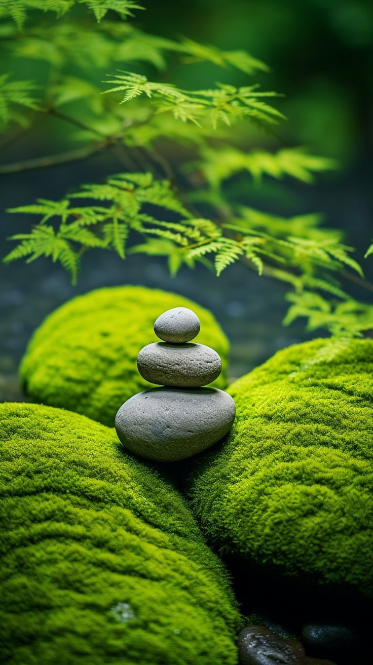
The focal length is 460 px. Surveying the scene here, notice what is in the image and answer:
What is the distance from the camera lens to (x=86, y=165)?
947 cm

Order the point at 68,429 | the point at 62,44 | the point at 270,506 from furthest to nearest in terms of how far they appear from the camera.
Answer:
1. the point at 62,44
2. the point at 68,429
3. the point at 270,506

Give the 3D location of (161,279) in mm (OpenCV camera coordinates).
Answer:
(-453, -972, 8469)

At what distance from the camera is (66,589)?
1677mm

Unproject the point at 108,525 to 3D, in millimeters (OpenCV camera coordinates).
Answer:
(-335, 828, 1965)

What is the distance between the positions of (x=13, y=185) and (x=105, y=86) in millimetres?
5385

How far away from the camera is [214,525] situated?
84.8 inches

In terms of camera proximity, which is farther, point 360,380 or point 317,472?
point 360,380

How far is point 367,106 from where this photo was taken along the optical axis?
25.4ft

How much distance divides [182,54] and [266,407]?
6.14 metres

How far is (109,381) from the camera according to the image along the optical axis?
3.37 metres

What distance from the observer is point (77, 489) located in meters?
2.08

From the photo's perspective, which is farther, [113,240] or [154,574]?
[113,240]

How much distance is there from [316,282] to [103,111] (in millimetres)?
2541

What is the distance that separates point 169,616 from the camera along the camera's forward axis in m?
1.69

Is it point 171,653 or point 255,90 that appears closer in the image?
point 171,653

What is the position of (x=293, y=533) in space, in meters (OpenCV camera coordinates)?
(0.45, 0.85, 1.95)

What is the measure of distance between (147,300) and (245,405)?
168cm

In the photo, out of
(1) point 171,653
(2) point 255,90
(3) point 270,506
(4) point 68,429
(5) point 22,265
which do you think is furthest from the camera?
(5) point 22,265

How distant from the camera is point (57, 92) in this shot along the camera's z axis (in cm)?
370

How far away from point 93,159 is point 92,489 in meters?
8.47

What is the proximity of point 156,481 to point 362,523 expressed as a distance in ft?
3.22

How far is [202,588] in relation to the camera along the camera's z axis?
6.23 ft
